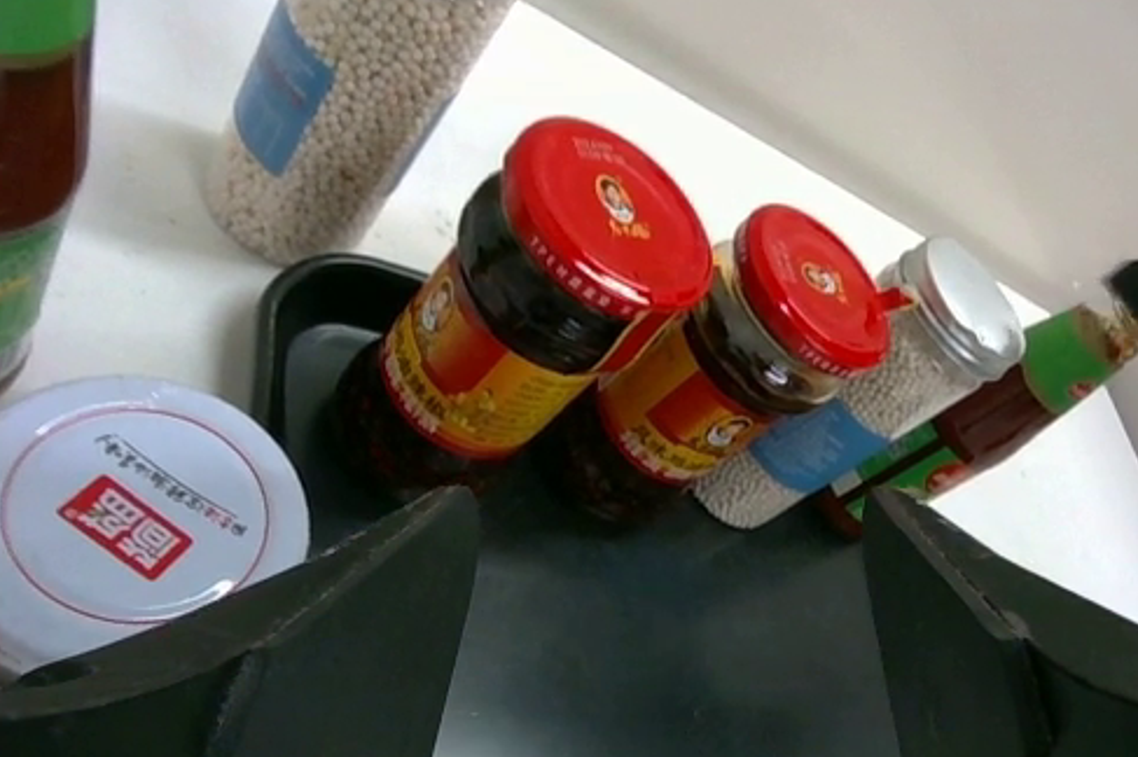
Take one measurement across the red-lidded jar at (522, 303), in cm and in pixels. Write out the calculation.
True span ≈ 13.9 cm
Edges: (359, 467), (659, 167)
Span in pixels = sqrt((659 - 359)^2 + (467 - 167)^2) = 424 px
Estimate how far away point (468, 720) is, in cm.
29.2
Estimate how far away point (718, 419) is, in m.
0.314
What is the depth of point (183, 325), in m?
0.298
